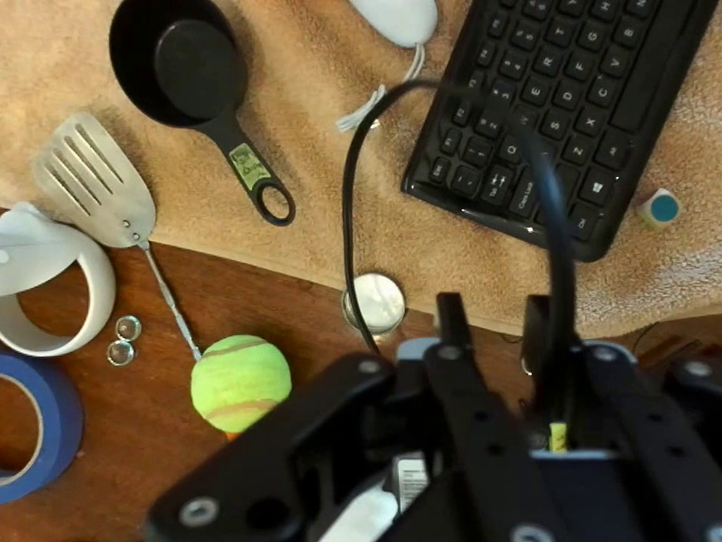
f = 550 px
* **d(the slotted spatula at pixel (x=93, y=181), point (x=250, y=198)):** 120 mm
* **real distance the crowded bench at pixel (x=138, y=428) to the silvery disc at pixel (x=381, y=300):** 211 mm
* **camera-to-slotted spatula at pixel (x=93, y=181) distance:** 393 mm
* **the small teal-topped cylinder at pixel (x=662, y=208) depth estimate:** 326 mm
* **camera range to the black keyboard at pixel (x=598, y=97):** 330 mm
* **farther from viewpoint point (x=620, y=488) vs the crowded bench at pixel (x=138, y=428):** the crowded bench at pixel (x=138, y=428)
* **the silvery disc at pixel (x=381, y=300) z-depth:** 379 mm
* **camera range to the black measuring cup at pixel (x=198, y=65):** 388 mm
